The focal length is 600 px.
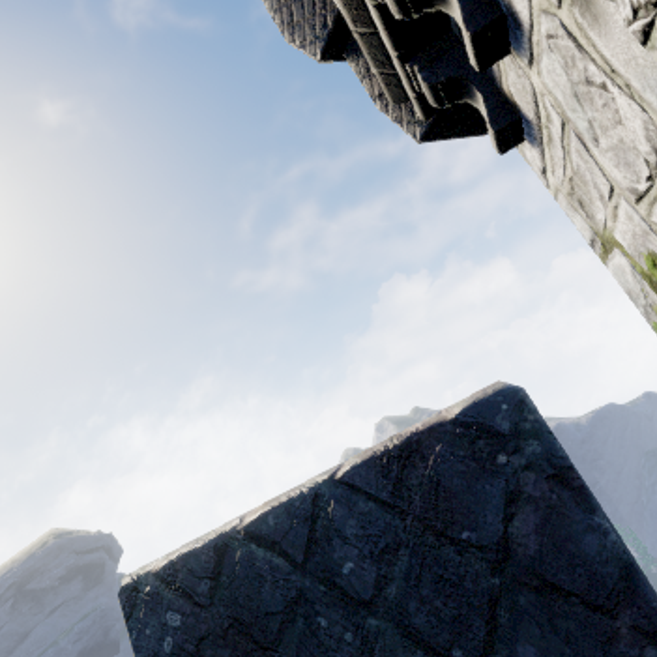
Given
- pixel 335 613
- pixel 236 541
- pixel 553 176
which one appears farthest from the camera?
pixel 553 176

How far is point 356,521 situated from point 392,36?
327 cm

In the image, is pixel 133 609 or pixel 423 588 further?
pixel 133 609

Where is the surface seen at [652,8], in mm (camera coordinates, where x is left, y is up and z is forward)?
(-662, 665, 1266)

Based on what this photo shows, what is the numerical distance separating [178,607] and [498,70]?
3.27 m

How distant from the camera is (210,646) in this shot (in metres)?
1.69

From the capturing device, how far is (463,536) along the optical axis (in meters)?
1.51

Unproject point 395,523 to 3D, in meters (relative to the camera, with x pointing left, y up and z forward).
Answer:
(-0.16, -0.49, 1.57)

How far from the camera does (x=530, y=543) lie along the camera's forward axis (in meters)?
1.46

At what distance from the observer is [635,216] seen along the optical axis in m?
2.89

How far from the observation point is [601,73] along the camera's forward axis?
88.2 inches

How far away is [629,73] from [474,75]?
201cm

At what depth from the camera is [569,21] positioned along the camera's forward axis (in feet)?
7.24

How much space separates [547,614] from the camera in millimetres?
1426

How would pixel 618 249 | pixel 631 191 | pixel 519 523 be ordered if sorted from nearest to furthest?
pixel 519 523, pixel 631 191, pixel 618 249

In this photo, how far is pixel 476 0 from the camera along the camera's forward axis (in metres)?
2.87

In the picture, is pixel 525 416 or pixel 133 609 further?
pixel 133 609

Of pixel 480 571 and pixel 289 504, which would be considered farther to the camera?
pixel 289 504

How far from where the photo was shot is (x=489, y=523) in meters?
1.50

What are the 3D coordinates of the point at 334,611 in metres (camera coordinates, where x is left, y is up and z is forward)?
(0.00, -0.72, 1.59)

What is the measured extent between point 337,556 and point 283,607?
0.68 feet

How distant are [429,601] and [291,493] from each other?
449 mm

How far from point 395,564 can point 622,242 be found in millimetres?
2521
